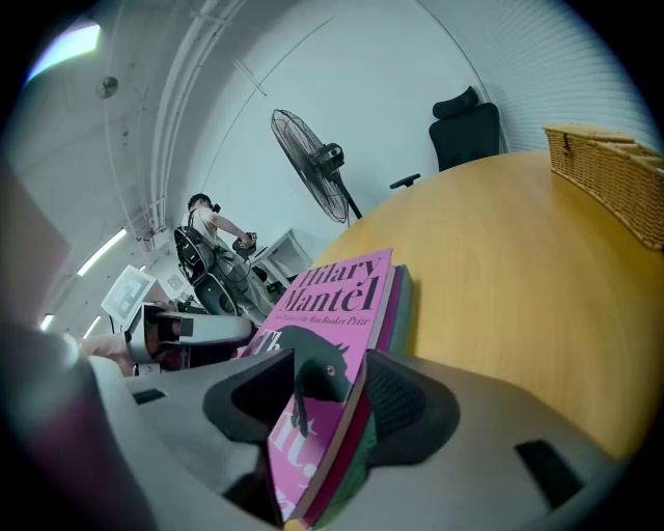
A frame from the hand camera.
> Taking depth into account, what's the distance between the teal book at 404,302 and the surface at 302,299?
10.1cm
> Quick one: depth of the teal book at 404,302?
14.7cm
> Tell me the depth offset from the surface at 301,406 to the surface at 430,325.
5.1cm
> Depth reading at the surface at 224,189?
172.2cm
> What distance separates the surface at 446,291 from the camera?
14.9cm
